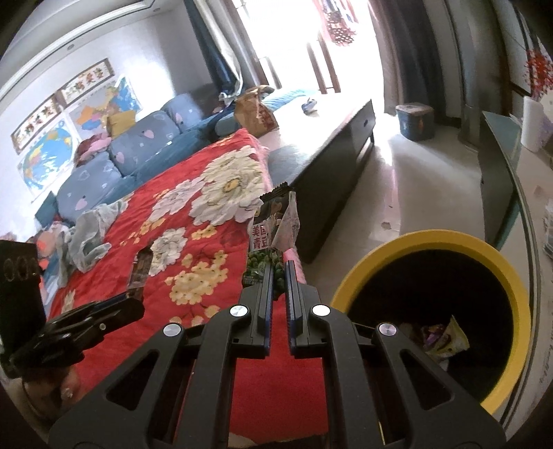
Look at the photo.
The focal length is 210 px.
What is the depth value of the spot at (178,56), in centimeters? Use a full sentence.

The spot at (178,56) appears at a camera distance of 238.4 centimeters.

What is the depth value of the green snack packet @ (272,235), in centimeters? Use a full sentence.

The green snack packet @ (272,235) appears at a camera distance of 13.4 centimeters.

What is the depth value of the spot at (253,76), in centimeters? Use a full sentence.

The spot at (253,76) appears at a camera distance of 234.3 centimeters.

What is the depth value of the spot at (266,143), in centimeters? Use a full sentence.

The spot at (266,143) appears at a camera distance of 95.3 centimeters.

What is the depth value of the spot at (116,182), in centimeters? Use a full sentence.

The spot at (116,182) appears at a camera distance of 199.8 centimeters.

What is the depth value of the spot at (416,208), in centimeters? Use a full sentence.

The spot at (416,208) appears at a camera distance of 90.5 centimeters.

